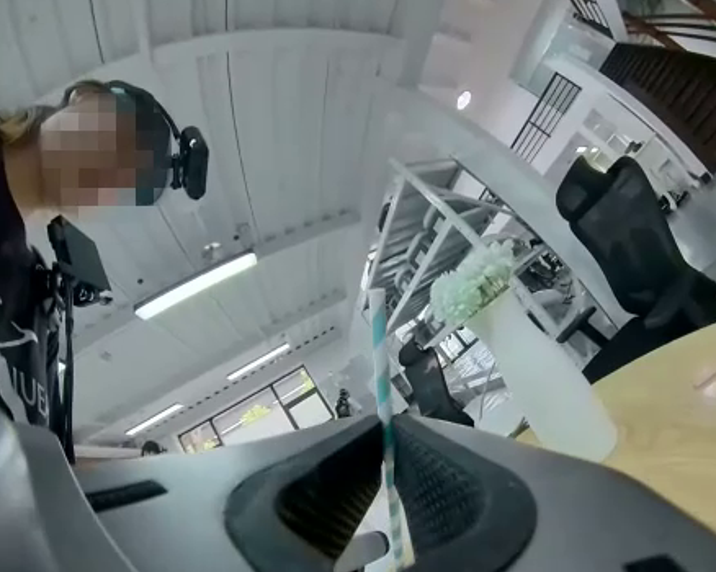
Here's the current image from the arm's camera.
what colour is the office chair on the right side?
black
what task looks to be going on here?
The gripper is handling a striped straw next to a vase of flowers, possibly to put it in the vase.
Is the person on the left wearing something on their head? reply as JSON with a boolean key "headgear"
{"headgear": true}
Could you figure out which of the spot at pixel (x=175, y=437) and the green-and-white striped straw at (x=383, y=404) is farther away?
The spot at pixel (x=175, y=437)
